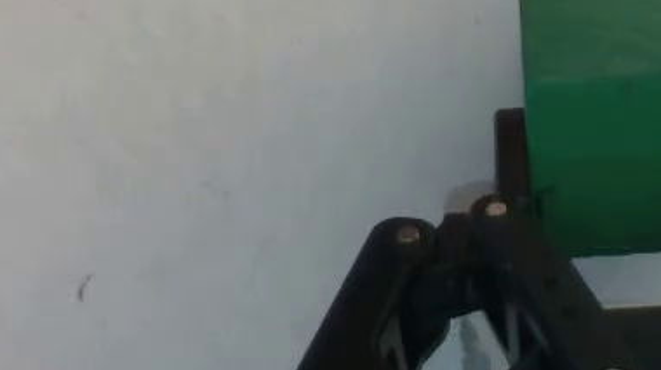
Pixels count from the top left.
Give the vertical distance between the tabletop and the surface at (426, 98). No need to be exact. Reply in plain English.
Measured up from the tabletop, the surface at (426, 98) is at 0 mm.
